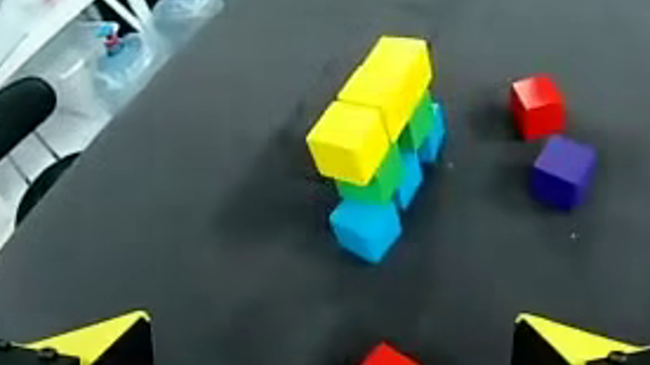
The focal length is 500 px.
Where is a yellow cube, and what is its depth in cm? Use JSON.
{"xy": [349, 142], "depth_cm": 25.3}
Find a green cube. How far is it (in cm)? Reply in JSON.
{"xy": [382, 189], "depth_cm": 28.0}
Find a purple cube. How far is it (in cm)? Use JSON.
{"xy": [566, 166], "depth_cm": 27.3}
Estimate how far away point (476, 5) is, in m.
0.470
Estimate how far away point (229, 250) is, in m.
0.338
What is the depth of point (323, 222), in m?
0.334
